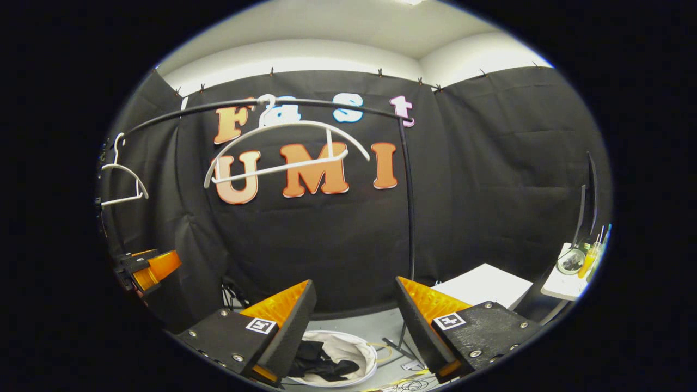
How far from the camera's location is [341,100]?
0.973m

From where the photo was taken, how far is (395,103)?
3.478 ft

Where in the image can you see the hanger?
[286, 149]

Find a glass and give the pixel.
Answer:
[572,267]

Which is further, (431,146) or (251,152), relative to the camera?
(431,146)

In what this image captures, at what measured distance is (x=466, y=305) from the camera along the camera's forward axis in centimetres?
7.6

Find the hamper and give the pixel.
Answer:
(356, 348)

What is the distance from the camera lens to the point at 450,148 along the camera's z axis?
1.161m

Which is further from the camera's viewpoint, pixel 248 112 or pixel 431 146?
pixel 431 146

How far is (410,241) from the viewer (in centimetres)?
55.0

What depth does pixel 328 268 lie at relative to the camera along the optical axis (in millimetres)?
989

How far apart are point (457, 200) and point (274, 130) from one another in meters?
1.385

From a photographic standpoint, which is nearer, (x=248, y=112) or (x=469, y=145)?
(x=248, y=112)

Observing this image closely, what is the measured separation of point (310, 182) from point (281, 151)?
0.890 ft

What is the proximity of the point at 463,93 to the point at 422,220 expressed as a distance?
4.051ft

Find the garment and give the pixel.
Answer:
[318,365]

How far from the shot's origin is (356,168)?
1.007 meters

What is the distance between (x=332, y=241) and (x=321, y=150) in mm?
601

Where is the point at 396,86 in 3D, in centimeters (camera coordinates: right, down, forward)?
(36.9, -100.9, 105.7)

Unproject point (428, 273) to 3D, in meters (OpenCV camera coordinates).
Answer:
(0.635, 0.673, 1.186)

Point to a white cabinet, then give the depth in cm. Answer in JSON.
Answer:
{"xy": [482, 286], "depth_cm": 52.1}

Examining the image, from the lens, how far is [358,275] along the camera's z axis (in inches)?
40.92
